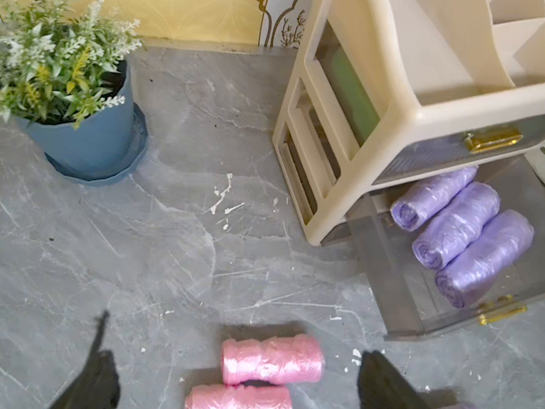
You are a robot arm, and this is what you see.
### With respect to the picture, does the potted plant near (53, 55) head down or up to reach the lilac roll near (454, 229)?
down

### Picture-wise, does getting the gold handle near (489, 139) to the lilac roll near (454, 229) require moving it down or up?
down

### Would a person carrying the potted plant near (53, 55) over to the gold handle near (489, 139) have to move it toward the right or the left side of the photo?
right

